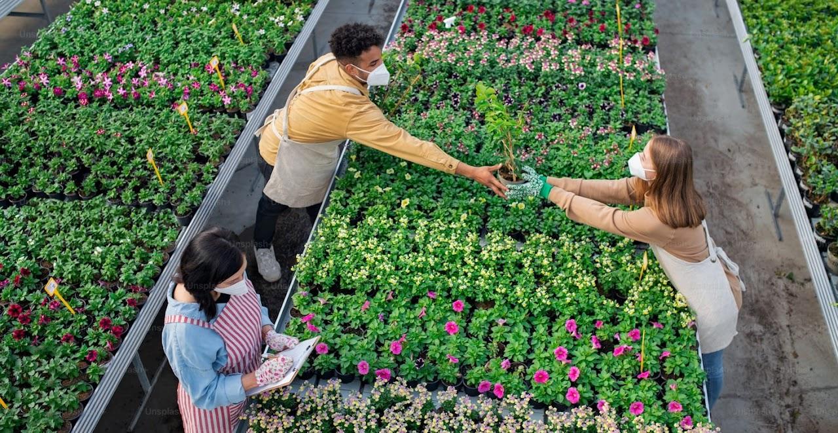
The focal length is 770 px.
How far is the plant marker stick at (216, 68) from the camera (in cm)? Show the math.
Edges: (213, 56), (224, 90)
Actual size ≈ 23.1 cm
Size in the image = √((224 - 213)² + (90 - 56)²) = 36 px
Depth = focal length × actual size / size in the image = 770 × 23.1 / 36 = 494.1 cm
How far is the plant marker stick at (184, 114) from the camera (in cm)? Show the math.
Edges: (178, 103), (196, 132)
Actual size ≈ 20.7 cm
Size in the image = √((196 - 178)² + (132 - 103)²) = 34 px
Depth = focal length × actual size / size in the image = 770 × 20.7 / 34 = 468.8 cm
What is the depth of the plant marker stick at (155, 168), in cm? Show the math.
Edges: (148, 148), (162, 185)
Actual size ≈ 22.4 cm
Size in the image = √((162 - 148)² + (185 - 148)²) = 40 px
Depth = focal length × actual size / size in the image = 770 × 22.4 / 40 = 431.2 cm
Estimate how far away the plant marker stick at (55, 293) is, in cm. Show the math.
Edges: (50, 277), (73, 314)
Actual size ≈ 20.2 cm
Size in the image = √((73 - 50)² + (314 - 277)²) = 44 px
Depth = focal length × actual size / size in the image = 770 × 20.2 / 44 = 353.5 cm
